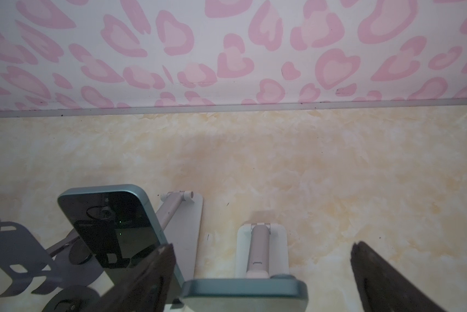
**Counting everything to the gripper's right as seen by the camera, is the phone at 110,214 one of the things counted?**
no

**Suppose the picture were reflected as in a mirror. Where would the gripper sit relative to the phone at 110,214, right or left?**
left

